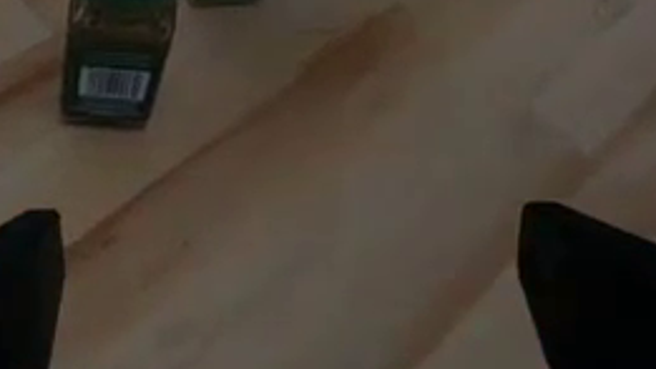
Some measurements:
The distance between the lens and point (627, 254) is 91 millimetres.
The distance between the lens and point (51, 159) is 364 millimetres.
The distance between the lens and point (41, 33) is 390 millimetres.
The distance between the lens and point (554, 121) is 471 millimetres.
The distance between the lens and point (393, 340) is 383 millimetres.
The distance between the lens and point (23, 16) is 391 millimetres.
